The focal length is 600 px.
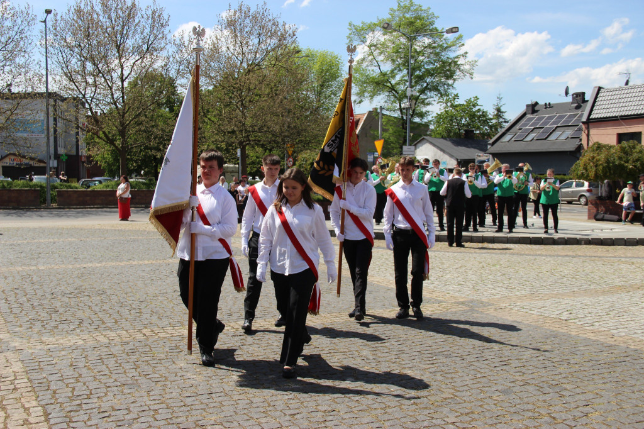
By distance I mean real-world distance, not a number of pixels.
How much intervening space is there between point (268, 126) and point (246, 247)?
102ft

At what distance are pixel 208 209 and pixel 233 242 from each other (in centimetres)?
998

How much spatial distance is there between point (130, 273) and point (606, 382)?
748cm

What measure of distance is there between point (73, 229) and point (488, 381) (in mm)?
16373

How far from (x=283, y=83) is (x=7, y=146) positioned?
16485mm

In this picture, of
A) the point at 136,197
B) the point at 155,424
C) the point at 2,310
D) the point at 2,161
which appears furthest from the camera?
the point at 2,161

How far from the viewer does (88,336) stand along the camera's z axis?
6.01 metres

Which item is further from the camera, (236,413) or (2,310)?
(2,310)

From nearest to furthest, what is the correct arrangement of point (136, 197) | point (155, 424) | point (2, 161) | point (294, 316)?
point (155, 424), point (294, 316), point (136, 197), point (2, 161)

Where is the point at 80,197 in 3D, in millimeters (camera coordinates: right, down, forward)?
(-12697, -875, 31516)

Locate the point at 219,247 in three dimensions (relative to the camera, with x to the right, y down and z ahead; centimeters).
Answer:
(-90, 29, 527)

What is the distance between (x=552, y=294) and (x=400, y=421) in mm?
5300

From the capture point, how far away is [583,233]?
1719 cm

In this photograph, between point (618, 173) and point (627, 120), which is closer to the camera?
point (618, 173)

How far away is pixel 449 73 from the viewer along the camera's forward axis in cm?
5438

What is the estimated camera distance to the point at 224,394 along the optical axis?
445 cm

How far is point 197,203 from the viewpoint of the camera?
519cm

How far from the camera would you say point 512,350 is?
5715 millimetres

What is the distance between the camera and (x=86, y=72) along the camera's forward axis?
111ft

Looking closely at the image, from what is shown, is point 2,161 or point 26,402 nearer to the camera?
point 26,402

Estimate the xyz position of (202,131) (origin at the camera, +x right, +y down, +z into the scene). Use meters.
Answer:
(-7.59, -5.28, 38.00)

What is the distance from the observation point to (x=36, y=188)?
30.8m

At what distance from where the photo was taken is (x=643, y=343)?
5992mm
